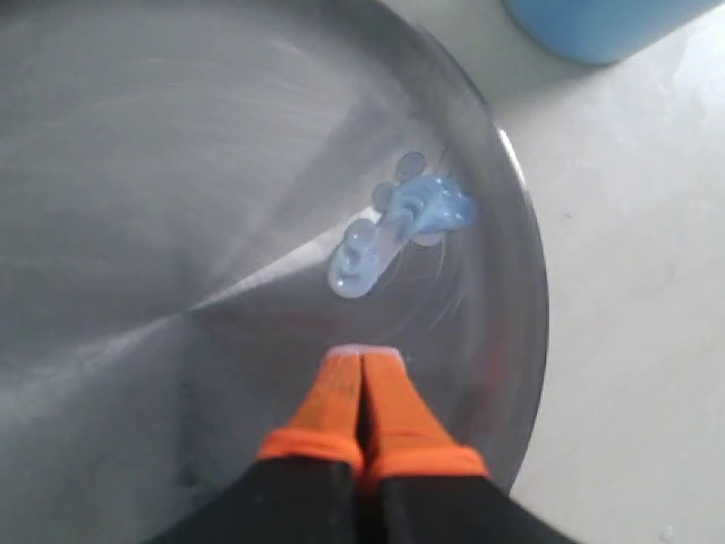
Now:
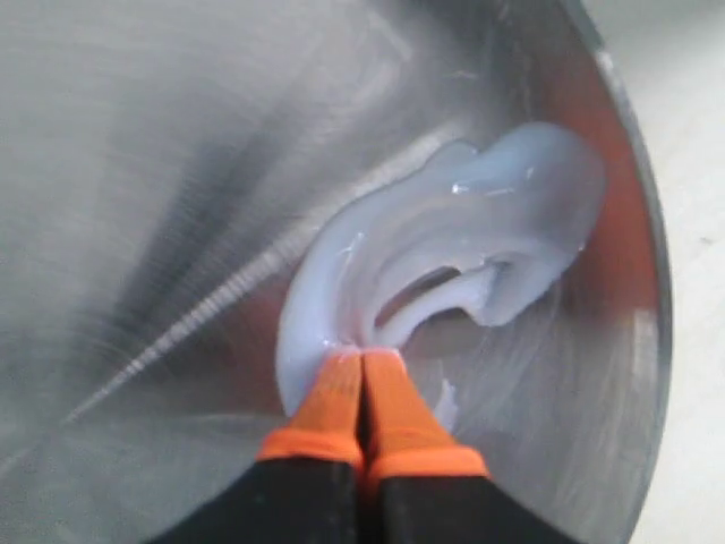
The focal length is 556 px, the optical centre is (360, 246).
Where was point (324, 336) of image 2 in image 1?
[347, 257]
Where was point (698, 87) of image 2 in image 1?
[543, 131]
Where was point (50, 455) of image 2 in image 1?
[191, 323]
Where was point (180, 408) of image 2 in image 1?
[265, 299]
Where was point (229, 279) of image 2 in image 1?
[295, 223]
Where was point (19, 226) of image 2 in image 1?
[192, 189]
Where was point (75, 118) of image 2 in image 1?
[224, 137]
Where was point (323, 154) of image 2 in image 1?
[345, 158]
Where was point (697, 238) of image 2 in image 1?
[558, 213]
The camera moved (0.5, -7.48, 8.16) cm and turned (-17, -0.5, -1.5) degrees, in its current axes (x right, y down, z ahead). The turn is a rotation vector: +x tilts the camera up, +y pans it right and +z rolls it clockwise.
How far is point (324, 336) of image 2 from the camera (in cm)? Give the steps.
In image 1: (347, 257)
Lens distortion: small
Corrected for the turn = (347, 257) rotated by (17, 0.5, 1.5) degrees = (353, 88)
Parallax in y = 88 - 336 = -248 px
Pixels from centre = 88 - 246 = -158 px
Depth = (focal length * move down - pixels from centre * move ahead) / parallax = (556 * (-7.48) - (-158) * 8.16) / (-248) = (-4158.88 - (-1289.28)) / (-248) = -2869.6 / (-248) = 11.6 cm
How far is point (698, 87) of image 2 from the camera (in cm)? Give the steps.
In image 1: (543, 131)
Lens distortion: small
Corrected for the turn = (543, 131) rotated by (17, 0.5, 1.5) degrees = (575, -53)
Parallax in y = -53 - 87 = -140 px
Pixels from centre = -53 - 246 = -299 px
Depth = (focal length * move down - pixels from centre * move ahead) / parallax = (556 * (-7.48) - (-299) * 8.16) / (-140) = (-4158.88 - (-2439.84)) / (-140) = -1719.04 / (-140) = 12.3 cm
